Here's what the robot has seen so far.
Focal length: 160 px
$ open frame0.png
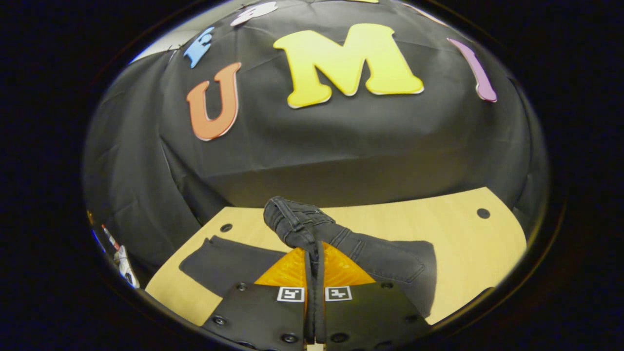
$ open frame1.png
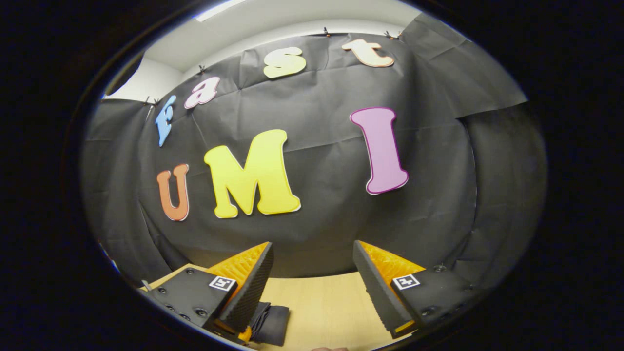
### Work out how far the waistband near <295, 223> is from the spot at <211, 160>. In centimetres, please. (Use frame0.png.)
56.9 centimeters.

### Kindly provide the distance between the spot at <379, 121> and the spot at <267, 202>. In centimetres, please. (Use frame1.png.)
47.6 centimeters.

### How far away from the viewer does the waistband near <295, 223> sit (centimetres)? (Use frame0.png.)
14.4 centimeters.

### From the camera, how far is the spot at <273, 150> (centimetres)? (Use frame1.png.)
49.9 centimeters.

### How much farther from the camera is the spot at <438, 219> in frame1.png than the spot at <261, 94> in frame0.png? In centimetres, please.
8.2 centimeters.

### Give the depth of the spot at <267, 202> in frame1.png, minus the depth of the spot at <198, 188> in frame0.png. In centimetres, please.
-14.6 centimeters.

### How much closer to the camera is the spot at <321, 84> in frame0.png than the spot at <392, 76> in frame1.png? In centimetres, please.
10.5 centimeters.

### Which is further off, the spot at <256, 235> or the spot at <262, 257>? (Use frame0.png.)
The spot at <256, 235>.

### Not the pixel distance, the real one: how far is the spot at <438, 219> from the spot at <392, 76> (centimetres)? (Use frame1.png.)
68.8 centimeters.

